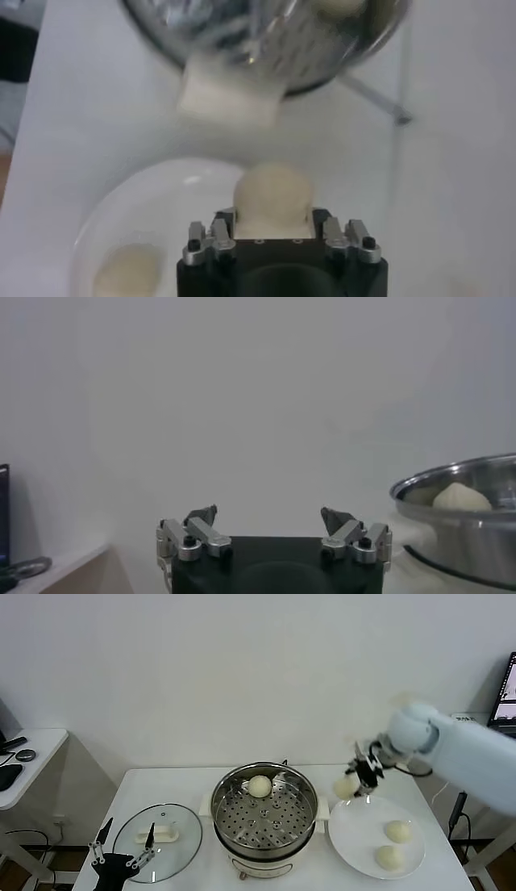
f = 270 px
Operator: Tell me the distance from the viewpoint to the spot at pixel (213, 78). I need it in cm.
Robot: The spot at pixel (213, 78) sits about 21.6 cm away.
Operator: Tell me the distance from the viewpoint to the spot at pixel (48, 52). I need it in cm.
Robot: The spot at pixel (48, 52) sits about 35.4 cm away.
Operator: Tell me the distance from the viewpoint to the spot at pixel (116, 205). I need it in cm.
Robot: The spot at pixel (116, 205) sits about 35.4 cm away.
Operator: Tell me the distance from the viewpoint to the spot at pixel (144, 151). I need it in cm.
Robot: The spot at pixel (144, 151) sits about 38.0 cm away.
